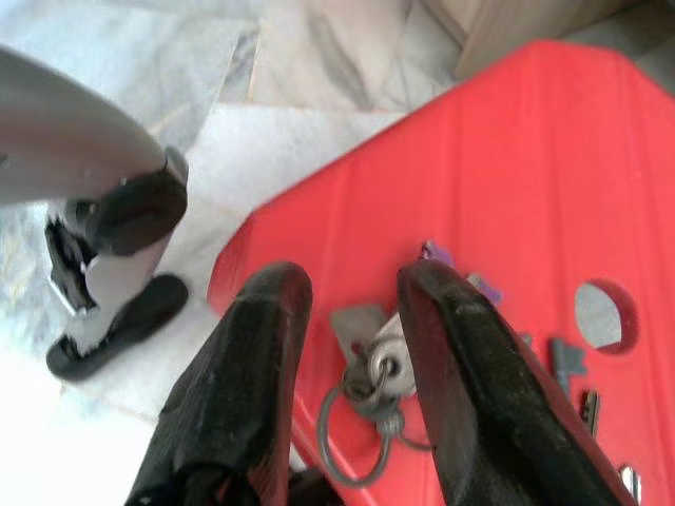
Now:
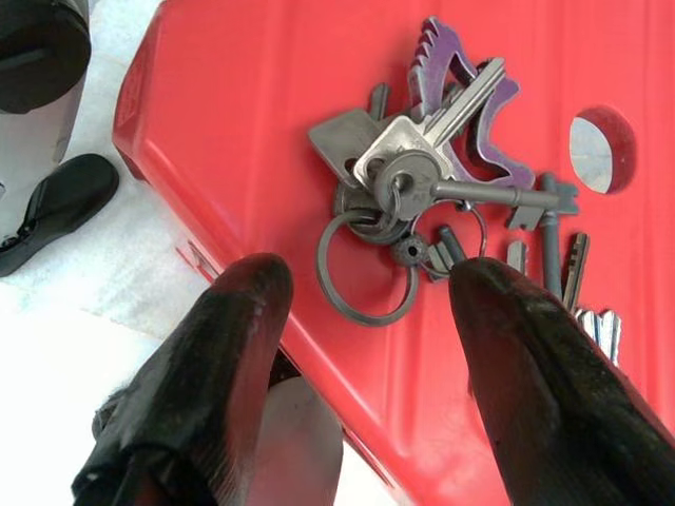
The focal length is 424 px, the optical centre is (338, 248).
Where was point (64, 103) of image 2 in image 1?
[157, 246]
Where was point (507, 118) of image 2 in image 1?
[518, 290]
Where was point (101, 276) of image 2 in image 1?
[162, 385]
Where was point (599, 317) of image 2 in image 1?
[618, 473]
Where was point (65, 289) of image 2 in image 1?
[129, 396]
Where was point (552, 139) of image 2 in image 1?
[559, 307]
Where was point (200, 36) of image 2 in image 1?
[281, 231]
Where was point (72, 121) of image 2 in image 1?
[163, 255]
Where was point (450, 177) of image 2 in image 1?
hidden
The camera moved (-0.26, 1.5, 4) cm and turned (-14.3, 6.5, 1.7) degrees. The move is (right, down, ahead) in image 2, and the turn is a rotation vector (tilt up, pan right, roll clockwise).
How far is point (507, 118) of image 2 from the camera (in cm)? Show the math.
In image 1: (518, 290)
Lens distortion: small
With the camera's turn undone = (518, 290) rotated by (14.3, -6.5, -1.7) degrees = (464, 179)
Shift in y = 179 - 118 = 61 px
Pixels from centre = 179 - 248 = -69 px
Depth = (focal length · move down - pixels from centre · move ahead) / shift = (424 · 1.5 - (-69) · 4) / 61 = (636 - (-276)) / 61 = 912 / 61 = 15.0 cm
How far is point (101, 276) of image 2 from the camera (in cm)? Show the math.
In image 1: (162, 385)
Lens distortion: small
With the camera's turn undone = (162, 385) rotated by (14.3, -6.5, -1.7) degrees = (116, 285)
Shift in x = 116 - 101 = 15 px
Pixels from centre = 116 - 338 = -222 px
Depth = (focal length · move right - pixels from centre · move ahead) / shift = (424 · (-0.26) - (-222) · 4) / 15 = (-110.24 - (-888)) / 15 = 777.76 / 15 = 51.9 cm
